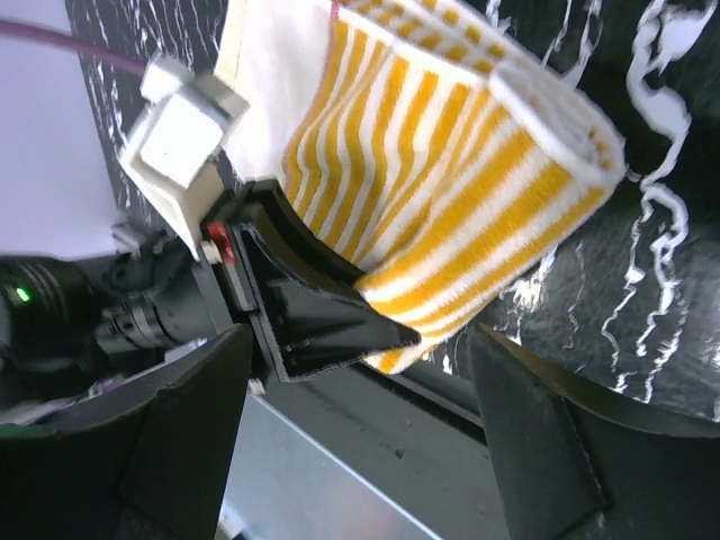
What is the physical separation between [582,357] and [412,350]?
9.2 centimetres

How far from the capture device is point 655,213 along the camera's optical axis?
187 mm

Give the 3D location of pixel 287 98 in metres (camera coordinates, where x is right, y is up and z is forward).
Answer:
(-0.055, 0.126, 0.314)

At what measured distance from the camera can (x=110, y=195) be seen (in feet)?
2.350

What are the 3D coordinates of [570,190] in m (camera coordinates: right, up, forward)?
(0.078, 0.032, 0.166)

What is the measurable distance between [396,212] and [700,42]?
0.144 meters

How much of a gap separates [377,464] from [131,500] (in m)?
0.354

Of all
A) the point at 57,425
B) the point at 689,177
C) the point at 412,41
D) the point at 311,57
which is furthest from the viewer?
the point at 311,57

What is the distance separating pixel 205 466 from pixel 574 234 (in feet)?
0.622

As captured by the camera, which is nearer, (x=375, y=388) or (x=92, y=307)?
(x=92, y=307)

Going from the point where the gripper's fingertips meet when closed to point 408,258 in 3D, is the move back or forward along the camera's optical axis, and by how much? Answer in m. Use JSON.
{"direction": "forward", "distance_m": 0.065}

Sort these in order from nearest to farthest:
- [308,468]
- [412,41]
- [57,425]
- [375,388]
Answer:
[57,425] < [412,41] < [375,388] < [308,468]

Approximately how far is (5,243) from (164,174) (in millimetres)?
640

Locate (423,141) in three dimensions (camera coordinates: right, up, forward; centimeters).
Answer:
(3.0, 6.8, 22.5)

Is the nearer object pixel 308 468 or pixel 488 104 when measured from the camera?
pixel 488 104

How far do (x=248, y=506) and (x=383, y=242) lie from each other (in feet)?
2.057

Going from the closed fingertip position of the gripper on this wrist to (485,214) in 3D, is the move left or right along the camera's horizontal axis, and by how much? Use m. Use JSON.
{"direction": "right", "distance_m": 0.053}

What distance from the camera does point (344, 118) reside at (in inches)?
10.21

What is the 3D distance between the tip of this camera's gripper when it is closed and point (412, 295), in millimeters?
72

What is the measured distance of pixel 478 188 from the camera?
0.187 meters

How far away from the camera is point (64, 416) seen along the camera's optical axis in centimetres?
7.3

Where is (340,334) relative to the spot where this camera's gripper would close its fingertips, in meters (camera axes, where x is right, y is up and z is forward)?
(-0.012, -0.014, 0.098)

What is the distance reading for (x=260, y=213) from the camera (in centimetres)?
20.8

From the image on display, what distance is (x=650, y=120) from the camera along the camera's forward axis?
17.8cm

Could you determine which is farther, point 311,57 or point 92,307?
point 311,57

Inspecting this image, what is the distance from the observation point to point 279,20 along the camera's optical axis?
29.7 centimetres

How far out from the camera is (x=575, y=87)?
0.633ft
